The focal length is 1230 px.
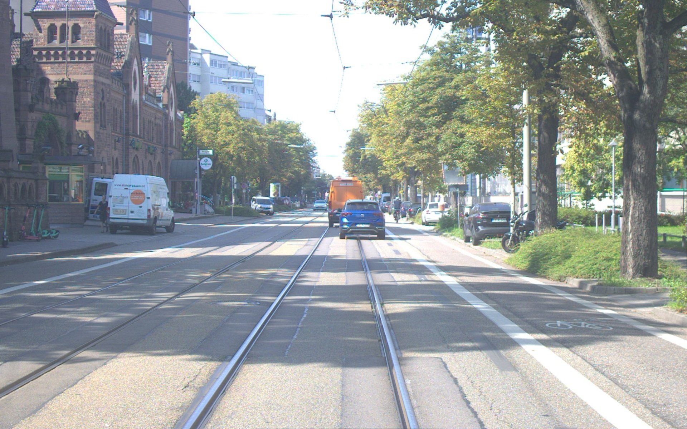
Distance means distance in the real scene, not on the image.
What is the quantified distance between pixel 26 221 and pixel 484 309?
25.2 m

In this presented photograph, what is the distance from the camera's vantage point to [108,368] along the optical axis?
35.0 feet

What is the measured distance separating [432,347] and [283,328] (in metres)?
2.36

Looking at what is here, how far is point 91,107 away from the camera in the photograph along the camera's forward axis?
233 feet

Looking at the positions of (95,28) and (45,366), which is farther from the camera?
(95,28)

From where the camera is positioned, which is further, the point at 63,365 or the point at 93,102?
the point at 93,102

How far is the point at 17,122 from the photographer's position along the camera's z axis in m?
52.3

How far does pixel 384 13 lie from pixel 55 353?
17.7 meters

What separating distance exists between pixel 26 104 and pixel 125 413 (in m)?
46.4

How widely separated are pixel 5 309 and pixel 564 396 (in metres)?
9.30

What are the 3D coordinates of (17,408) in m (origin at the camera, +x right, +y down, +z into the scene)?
(-2.29, 1.39, 8.65)

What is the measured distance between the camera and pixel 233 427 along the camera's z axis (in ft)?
26.5

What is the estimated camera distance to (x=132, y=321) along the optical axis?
1475 cm

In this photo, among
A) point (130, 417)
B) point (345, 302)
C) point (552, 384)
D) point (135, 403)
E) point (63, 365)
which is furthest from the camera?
point (345, 302)

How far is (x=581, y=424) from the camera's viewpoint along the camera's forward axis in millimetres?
8411

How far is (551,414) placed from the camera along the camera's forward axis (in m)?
8.79

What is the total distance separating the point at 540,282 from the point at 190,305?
8558 mm

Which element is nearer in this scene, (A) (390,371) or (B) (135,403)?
(B) (135,403)

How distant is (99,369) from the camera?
10.7m

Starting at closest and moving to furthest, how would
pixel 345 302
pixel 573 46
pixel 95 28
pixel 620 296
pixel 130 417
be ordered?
pixel 130 417, pixel 345 302, pixel 620 296, pixel 573 46, pixel 95 28

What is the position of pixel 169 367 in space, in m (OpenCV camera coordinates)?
(-1.52, 1.38, 10.83)

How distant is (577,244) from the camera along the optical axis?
27740 mm

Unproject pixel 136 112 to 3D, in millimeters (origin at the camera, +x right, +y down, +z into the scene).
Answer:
(-13363, -6363, 79881)
